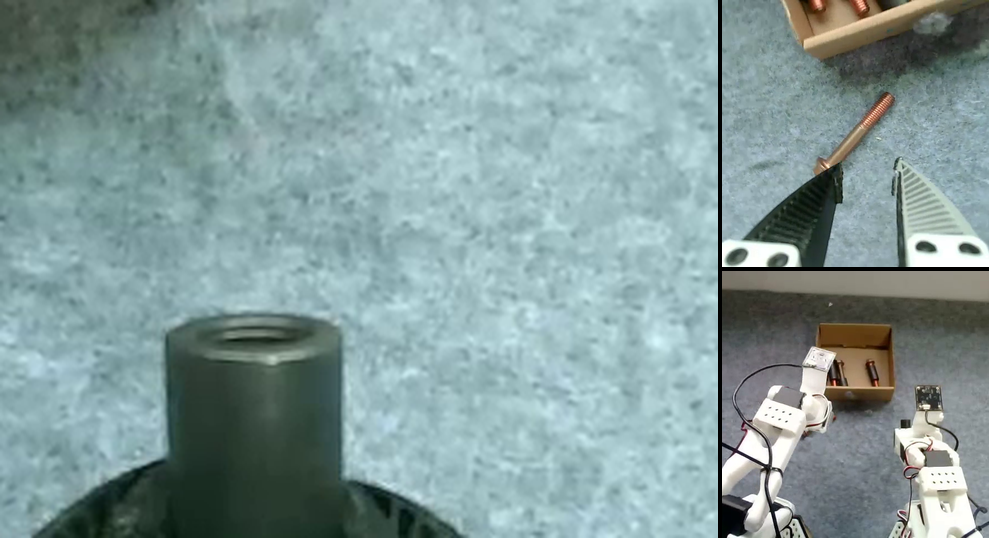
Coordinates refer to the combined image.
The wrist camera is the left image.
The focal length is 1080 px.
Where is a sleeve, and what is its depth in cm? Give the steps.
Pixel: (255, 481)
Endpoints: (169, 498), (346, 495)
Size in the image = sqrt((346 - 169)^2 + (498 - 495)^2) = 177 px
Actual size ≈ 1.8 cm
Depth = focal length * actual size / size in the image = 1080 * 1.8 / 177 = 11.0 cm
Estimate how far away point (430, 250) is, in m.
0.164
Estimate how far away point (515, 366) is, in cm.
16.1
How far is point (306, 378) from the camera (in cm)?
10.8
